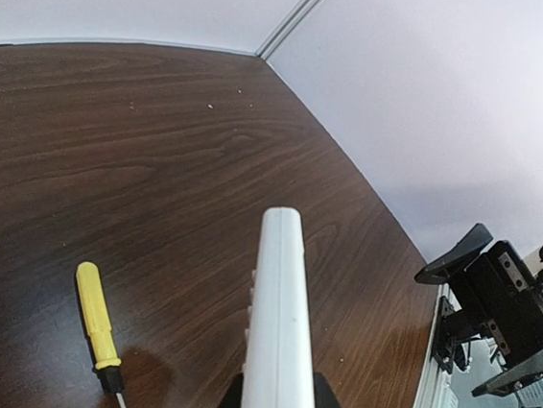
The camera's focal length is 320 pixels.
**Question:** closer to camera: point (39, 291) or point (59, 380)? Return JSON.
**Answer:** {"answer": "point (59, 380)"}

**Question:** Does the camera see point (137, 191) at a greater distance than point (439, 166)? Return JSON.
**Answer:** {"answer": false}

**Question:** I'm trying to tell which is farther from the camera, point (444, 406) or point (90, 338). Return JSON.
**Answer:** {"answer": "point (444, 406)"}

